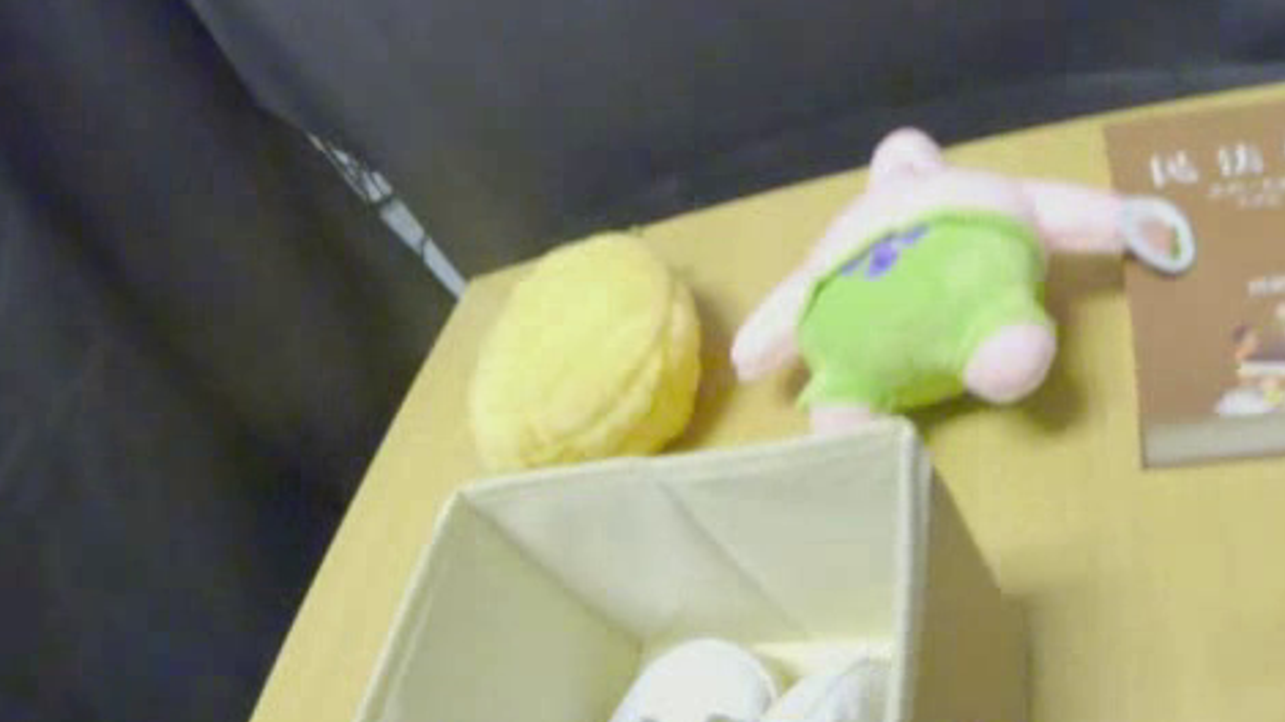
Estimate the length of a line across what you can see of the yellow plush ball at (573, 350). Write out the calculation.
Physical size ≈ 14.0 cm
Edge pixels: (477, 364), (699, 333)
Apparent size = √((699 − 477)² + (364 − 333)²) = 224 px
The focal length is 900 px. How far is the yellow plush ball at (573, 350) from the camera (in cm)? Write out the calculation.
Distance from the camera = focal length × physical size / apparent size = 900 × 14.0 / 224 = 56.2 cm
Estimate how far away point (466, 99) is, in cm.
82.8
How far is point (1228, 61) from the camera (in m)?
0.60
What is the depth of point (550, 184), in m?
0.89
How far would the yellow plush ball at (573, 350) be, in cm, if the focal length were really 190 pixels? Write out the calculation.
Distance from the camera = focal length × physical size / apparent size = 190 × 14.0 / 224 = 11.9 cm
